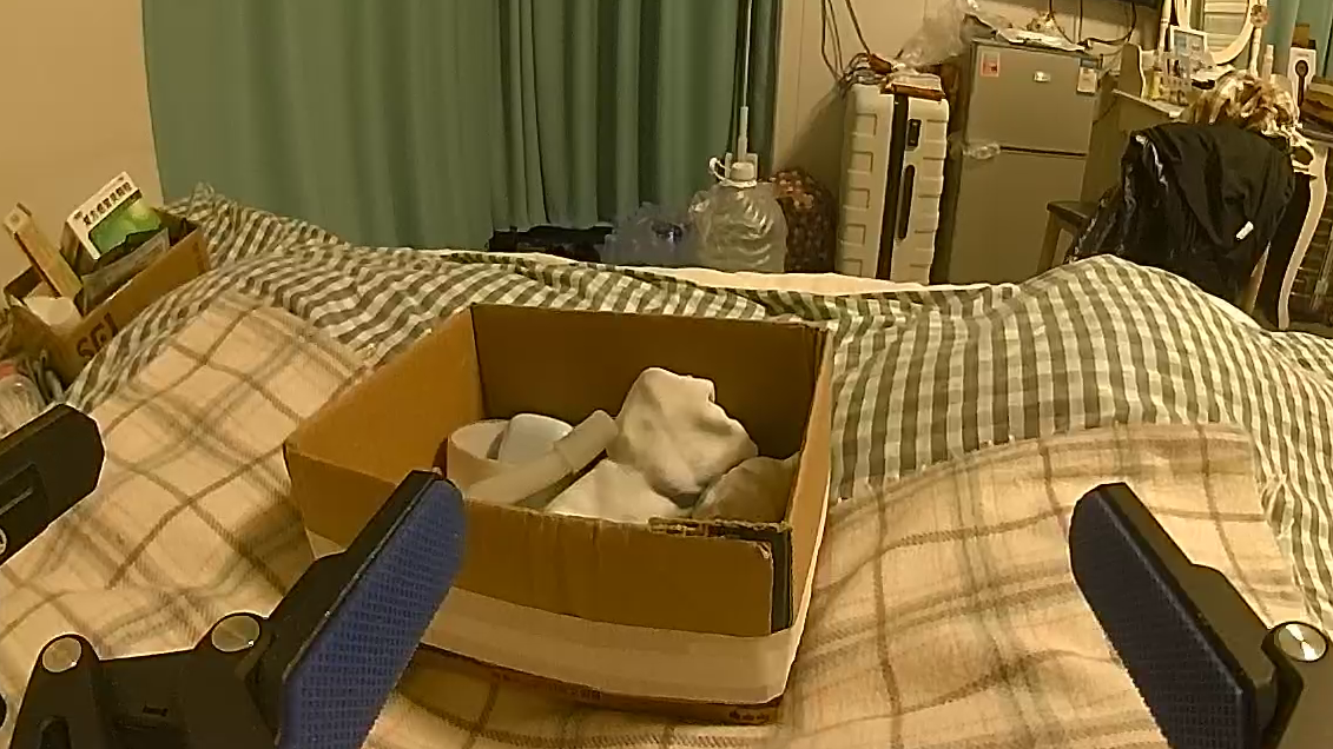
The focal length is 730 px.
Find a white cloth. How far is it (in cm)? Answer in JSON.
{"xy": [677, 435], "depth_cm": 36.7}
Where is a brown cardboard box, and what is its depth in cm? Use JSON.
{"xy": [677, 589], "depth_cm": 23.3}
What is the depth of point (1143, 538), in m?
0.083
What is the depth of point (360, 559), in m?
0.072
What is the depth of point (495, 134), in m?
2.312
